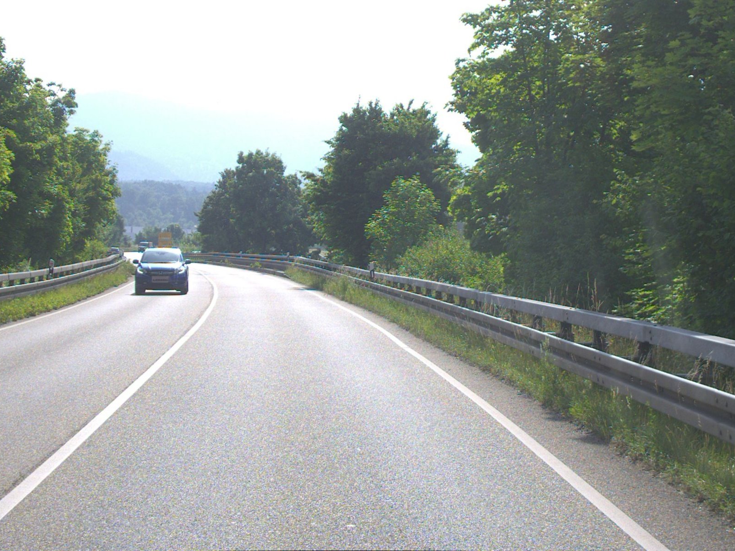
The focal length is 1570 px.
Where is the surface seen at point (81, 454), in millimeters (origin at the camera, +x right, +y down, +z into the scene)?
(-2264, 1412, 12443)

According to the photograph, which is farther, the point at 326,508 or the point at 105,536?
the point at 326,508

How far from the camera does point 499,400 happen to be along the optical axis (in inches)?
670

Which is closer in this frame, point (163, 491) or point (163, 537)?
point (163, 537)

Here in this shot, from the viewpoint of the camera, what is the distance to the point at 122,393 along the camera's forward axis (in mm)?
17787

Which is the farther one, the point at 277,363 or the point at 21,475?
the point at 277,363

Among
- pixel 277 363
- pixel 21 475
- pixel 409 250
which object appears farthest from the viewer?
pixel 409 250

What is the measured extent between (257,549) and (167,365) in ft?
45.3

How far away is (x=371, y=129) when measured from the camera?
67.9 meters

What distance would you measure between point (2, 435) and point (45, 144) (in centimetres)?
3796

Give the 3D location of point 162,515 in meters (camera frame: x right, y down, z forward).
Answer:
(-1.27, 1.48, 9.72)

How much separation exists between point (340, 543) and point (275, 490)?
2.06m

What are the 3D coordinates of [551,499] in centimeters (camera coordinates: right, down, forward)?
(121, 147, 1041)

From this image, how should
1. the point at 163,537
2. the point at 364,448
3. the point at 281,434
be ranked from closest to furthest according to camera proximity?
1. the point at 163,537
2. the point at 364,448
3. the point at 281,434

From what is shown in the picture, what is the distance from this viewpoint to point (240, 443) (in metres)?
13.2

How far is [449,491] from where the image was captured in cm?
1060

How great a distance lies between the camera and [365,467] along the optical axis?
1187 centimetres

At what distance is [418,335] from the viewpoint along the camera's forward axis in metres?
29.8

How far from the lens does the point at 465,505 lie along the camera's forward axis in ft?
33.2

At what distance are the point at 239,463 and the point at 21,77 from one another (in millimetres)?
39193

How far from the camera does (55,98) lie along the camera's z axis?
5112 cm

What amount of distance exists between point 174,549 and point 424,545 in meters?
1.38

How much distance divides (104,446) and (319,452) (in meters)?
1.81
